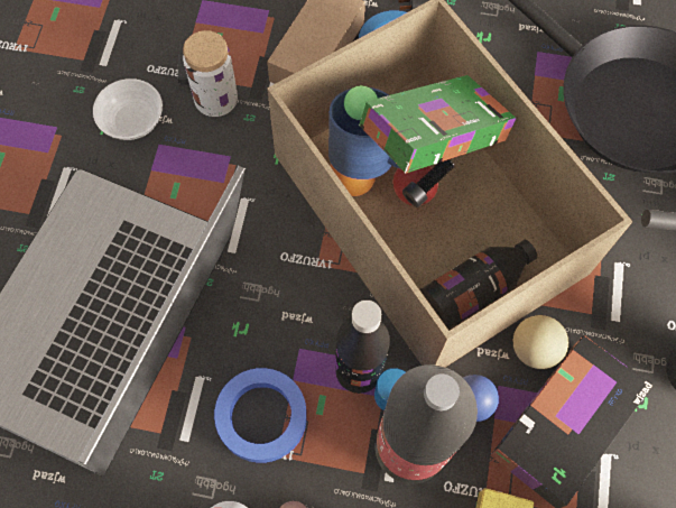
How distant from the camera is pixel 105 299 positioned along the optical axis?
1098 millimetres

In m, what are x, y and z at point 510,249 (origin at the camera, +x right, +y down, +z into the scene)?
(0.221, -0.006, 1.089)

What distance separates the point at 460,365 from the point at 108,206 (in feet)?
1.701

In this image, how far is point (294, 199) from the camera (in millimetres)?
1171

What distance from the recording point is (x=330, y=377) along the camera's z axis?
1.076 metres

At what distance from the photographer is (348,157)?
42.13 inches

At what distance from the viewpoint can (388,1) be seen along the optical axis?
1299 millimetres

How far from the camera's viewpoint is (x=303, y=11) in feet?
4.024

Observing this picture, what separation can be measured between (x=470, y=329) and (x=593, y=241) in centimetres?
17.3

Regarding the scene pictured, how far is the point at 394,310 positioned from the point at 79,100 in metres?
0.562

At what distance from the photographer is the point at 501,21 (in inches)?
50.65

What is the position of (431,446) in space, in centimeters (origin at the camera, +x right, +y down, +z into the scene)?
(8.9, 18.4, 80.6)

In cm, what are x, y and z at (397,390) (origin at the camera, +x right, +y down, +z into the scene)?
(5.8, 13.3, 82.3)

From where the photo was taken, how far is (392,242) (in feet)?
3.754

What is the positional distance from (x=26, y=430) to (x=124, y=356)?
0.148 metres

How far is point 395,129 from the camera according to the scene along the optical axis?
3.192ft
